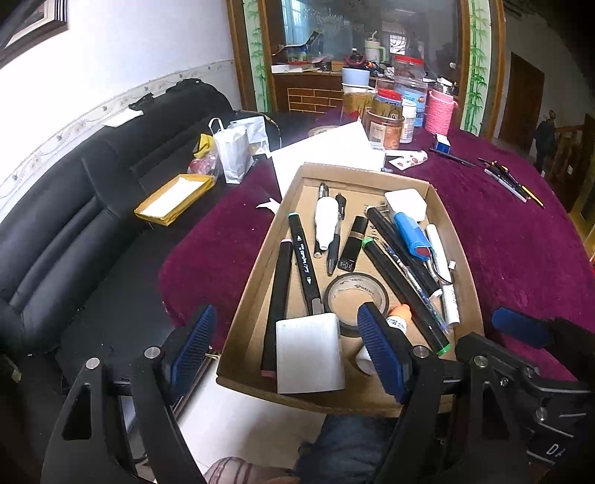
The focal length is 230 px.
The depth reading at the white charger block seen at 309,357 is 139 mm.
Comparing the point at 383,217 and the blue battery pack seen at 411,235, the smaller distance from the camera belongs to the blue battery pack seen at 411,235.
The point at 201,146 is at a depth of 1005 mm.
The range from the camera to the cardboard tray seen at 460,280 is 182 mm.
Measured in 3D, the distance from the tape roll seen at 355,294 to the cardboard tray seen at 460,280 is 115 mm.
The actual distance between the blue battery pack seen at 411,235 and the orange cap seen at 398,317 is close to 94 mm.
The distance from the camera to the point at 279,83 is 1256 mm.
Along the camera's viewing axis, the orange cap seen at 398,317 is 167 mm out.
